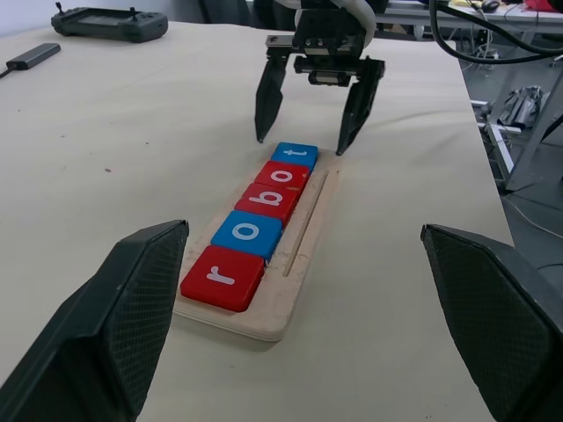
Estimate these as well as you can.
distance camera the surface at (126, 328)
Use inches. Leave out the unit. 2.5
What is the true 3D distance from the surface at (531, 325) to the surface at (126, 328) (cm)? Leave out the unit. 7.3
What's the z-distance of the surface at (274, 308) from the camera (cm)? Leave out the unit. 15.4
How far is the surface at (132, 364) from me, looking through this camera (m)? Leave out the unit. 0.066
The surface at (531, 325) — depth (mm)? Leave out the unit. 60
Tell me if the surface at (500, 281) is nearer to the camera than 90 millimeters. Yes
